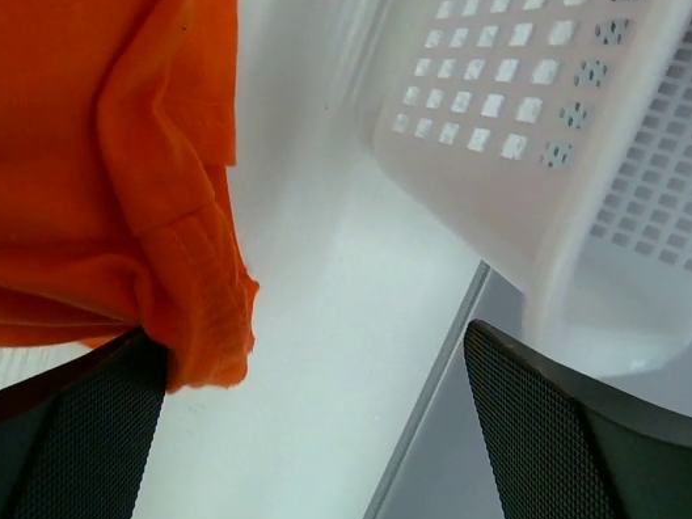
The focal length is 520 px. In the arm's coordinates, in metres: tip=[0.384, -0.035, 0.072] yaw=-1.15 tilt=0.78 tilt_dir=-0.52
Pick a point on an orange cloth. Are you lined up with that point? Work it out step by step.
Orange cloth: pixel (70, 75)
Going straight down, the gripper lands at: (223, 261)
Error right in the picture ≈ -0.047 m
Error up in the picture ≈ 0.069 m
Picture right, in the arm's axes = (cos(yaw), sin(yaw)) = (cos(-1.15), sin(-1.15)) = (0.408, -0.913)
Picture up, in the arm's axes = (-sin(yaw), cos(yaw)) = (0.913, 0.408)
Move = error right × picture right + error up × picture up = -0.047 × (0.408, -0.913) + 0.069 × (0.913, 0.408) = (0.044, 0.071) m
Goal = tip + move = (0.384, -0.035) + (0.044, 0.071) = (0.428, 0.036) m
Length of the move = √(0.044² + 0.071²) = 0.084 m
Lined up (within 0.02 m)? 0.084 ≥ 0.02, so no
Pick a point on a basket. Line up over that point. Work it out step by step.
Basket: pixel (562, 113)
Going straight down, the gripper lands at: (223, 261)
Error right in the picture ≈ 0.050 m
Error up in the picture ≈ 0.060 m
Picture right, in the arm's axes = (cos(yaw), sin(yaw)) = (cos(-1.15), sin(-1.15)) = (0.408, -0.913)
Picture up, in the arm's axes = (-sin(yaw), cos(yaw)) = (0.913, 0.408)
Move = error right × picture right + error up × picture up = 0.050 × (0.408, -0.913) + 0.060 × (0.913, 0.408) = (0.075, -0.021) m
Goal = tip + move = (0.384, -0.035) + (0.075, -0.021) = (0.459, -0.056) m
Length of the move = √(0.075² + (-0.021)²) = 0.078 m
Lined up before the move (within 0.02 m)? 0.078 ≥ 0.02, so no
